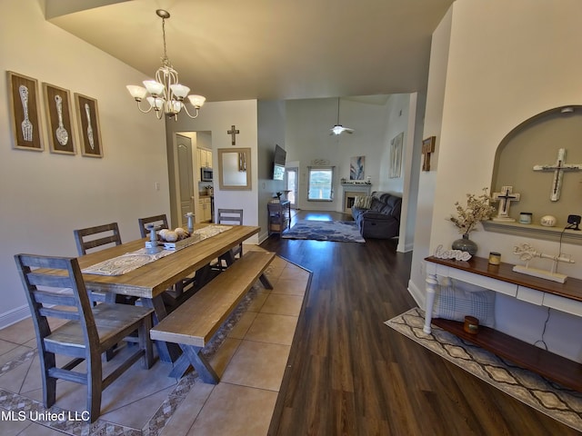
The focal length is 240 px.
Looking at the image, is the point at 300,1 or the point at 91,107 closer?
the point at 300,1

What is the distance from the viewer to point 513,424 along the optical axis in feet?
4.22

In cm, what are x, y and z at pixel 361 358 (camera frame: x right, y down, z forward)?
(52, 103, 176)

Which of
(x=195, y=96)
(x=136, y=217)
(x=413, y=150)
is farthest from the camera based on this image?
(x=413, y=150)

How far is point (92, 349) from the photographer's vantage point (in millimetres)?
1183

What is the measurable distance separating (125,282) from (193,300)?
0.46 meters

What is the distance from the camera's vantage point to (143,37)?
2467 millimetres

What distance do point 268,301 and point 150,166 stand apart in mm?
2592

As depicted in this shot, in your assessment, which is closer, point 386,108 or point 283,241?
point 283,241

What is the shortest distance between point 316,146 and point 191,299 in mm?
9364

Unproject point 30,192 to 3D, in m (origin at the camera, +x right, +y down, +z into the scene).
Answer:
(-2.32, -0.23, 2.14)

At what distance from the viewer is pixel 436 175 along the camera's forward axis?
2129 mm

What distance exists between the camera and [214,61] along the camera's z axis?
9.80 ft

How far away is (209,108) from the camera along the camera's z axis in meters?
4.62

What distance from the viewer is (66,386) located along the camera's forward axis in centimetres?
146

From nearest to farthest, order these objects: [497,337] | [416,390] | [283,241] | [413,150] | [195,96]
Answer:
[416,390] < [497,337] < [195,96] < [413,150] < [283,241]

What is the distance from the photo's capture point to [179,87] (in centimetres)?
204

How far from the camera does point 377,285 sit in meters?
2.99

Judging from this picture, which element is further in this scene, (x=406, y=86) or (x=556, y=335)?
(x=406, y=86)

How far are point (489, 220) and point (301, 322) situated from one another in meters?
1.76

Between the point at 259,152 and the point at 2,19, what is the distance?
10.7 ft

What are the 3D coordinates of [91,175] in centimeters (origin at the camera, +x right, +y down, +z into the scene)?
(-221, -47, 266)

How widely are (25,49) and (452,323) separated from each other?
14.0ft
